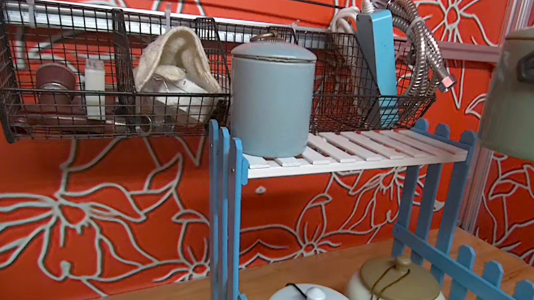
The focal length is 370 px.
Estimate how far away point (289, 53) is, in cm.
31.6
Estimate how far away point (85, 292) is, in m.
0.591
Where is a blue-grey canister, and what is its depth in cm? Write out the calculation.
Location: (274, 68)
Endpoints: (232, 97), (311, 100)
Span in pixels = √((311 - 232)² + (100 - 97)²) = 79 px
Real span ≈ 7.2 cm
Depth = focal length × real span / span in pixels = 370 × 7.2 / 79 = 33.7 cm
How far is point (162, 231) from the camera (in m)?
0.618
